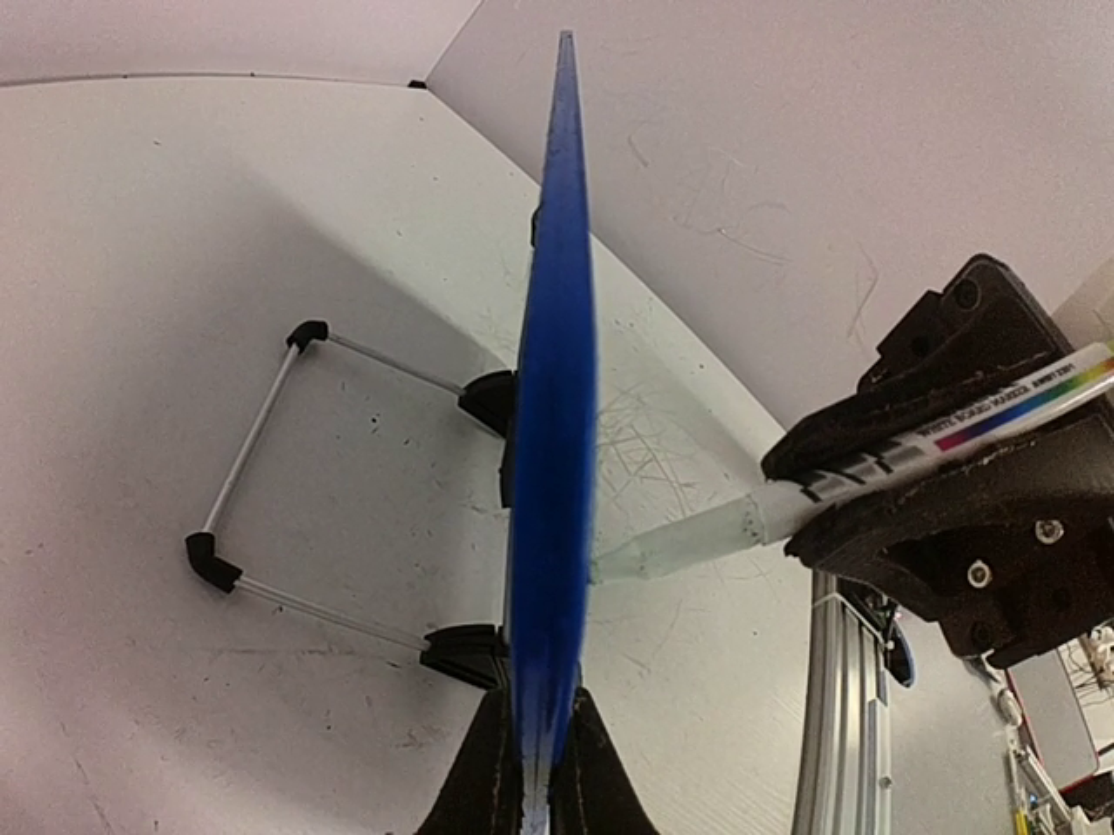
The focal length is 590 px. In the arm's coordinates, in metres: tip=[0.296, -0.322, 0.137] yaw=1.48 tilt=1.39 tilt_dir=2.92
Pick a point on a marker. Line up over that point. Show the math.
Marker: at (778, 508)
Going straight down, the gripper lands at: (316, 807)
Offset right in the picture: about 0.013 m
Offset up in the picture: about 0.019 m
Picture right, in the arm's axes = (cos(yaw), sin(yaw)) = (cos(1.48), sin(1.48)) = (0.091, 0.996)
Picture up, in the arm's axes = (-sin(yaw), cos(yaw)) = (-0.996, 0.091)
Move = offset right * picture right + offset up * picture up = 0.013 * (0.091, 0.996) + 0.019 * (-0.996, 0.091) = (-0.018, 0.015) m
New position = tip + move = (0.296, -0.322) + (-0.018, 0.015) = (0.278, -0.307) m
Length of the move = sqrt((-0.018)^2 + 0.015^2) = 0.023 m
Lined up to begin with (within 0.02 m)? 0.023 >= 0.02, so no
